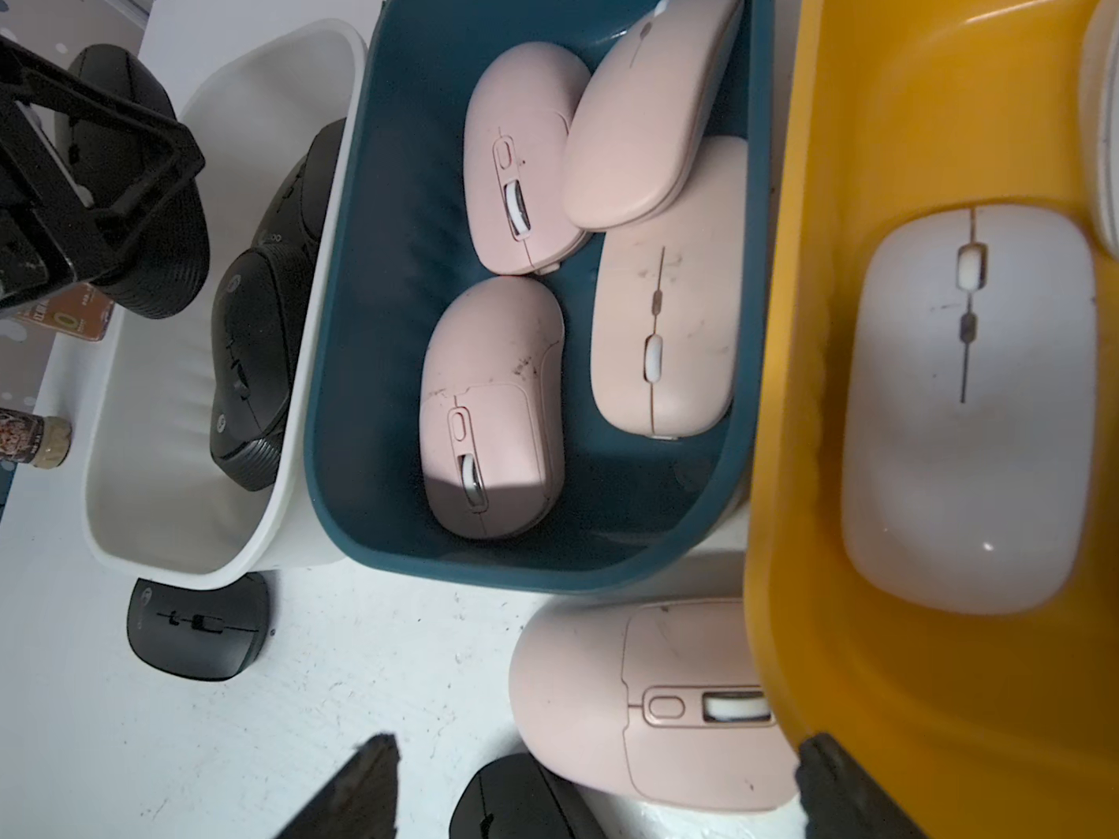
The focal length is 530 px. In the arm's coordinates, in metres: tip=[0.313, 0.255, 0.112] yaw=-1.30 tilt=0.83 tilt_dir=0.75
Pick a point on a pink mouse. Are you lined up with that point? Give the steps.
Pink mouse: at (643, 716)
Where the gripper would land if lowered straight down: (704, 703)
Error right in the image ≈ -0.017 m
Error up in the image ≈ -0.004 m
Image right, in the arm's axes = (cos(yaw), sin(yaw)) = (cos(-1.30), sin(-1.30)) = (0.267, -0.964)
Image up, in the arm's axes = (-sin(yaw), cos(yaw)) = (0.964, 0.267)
Move = error right · image right + error up · image up = -0.017 · (0.267, -0.964) + (-0.004) · (0.964, 0.267) = (-0.008, 0.015) m
Target = tip + move = (0.313, 0.255) + (-0.008, 0.015) = (0.305, 0.270) m
Distance to move = √((-0.008)² + 0.015²) = 0.017 m
Lined up (within 0.02 m)? 0.017 < 0.02, so yes
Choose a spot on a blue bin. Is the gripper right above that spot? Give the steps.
Blue bin: at (648, 493)
Where the gripper would land if lowered straight down: (704, 703)
Error right in the image ≈ -0.026 m
Error up in the image ≈ 0.064 m
Image right, in the arm's axes = (cos(yaw), sin(yaw)) = (cos(-1.30), sin(-1.30)) = (0.267, -0.964)
Image up, in the arm's axes = (-sin(yaw), cos(yaw)) = (0.964, 0.267)
Move = error right · image right + error up · image up = -0.026 · (0.267, -0.964) + 0.064 · (0.964, 0.267) = (0.055, 0.042) m
Target = tip + move = (0.313, 0.255) + (0.055, 0.042) = (0.368, 0.297) m
Distance to move = √(0.055² + 0.042²) = 0.069 m
Lined up (within 0.02 m)? 0.069 ≥ 0.02, so no
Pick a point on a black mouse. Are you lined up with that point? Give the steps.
Black mouse: at (196, 634)
Where the gripper would land if lowered straight down: (704, 703)
Error right in the image ≈ -0.266 m
Error up in the image ≈ 0.011 m
Image right, in the arm's axes = (cos(yaw), sin(yaw)) = (cos(-1.30), sin(-1.30)) = (0.267, -0.964)
Image up, in the arm's axes = (-sin(yaw), cos(yaw)) = (0.964, 0.267)
Move = error right · image right + error up · image up = -0.266 · (0.267, -0.964) + 0.011 · (0.964, 0.267) = (-0.060, 0.259) m
Target = tip + move = (0.313, 0.255) + (-0.060, 0.259) = (0.253, 0.514) m
Distance to move = √((-0.060)² + 0.259²) = 0.266 m
Lined up (within 0.02 m)? 0.266 ≥ 0.02, so no
